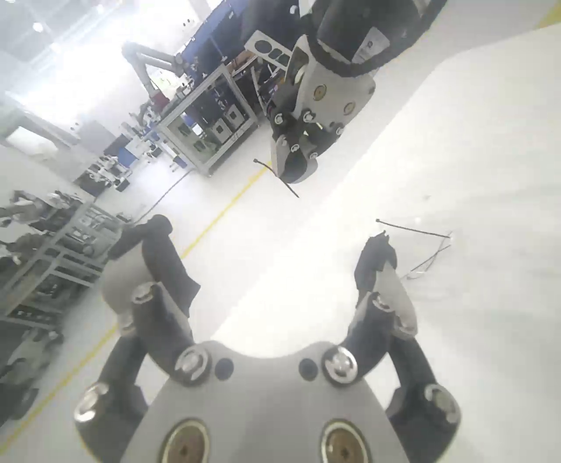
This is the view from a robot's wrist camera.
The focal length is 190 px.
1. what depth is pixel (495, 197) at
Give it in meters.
~0.284 m
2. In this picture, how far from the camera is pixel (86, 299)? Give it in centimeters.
~289.2 cm
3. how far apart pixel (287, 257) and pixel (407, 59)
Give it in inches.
~102.9 in
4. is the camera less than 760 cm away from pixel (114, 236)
yes
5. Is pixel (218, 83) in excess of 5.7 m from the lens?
no
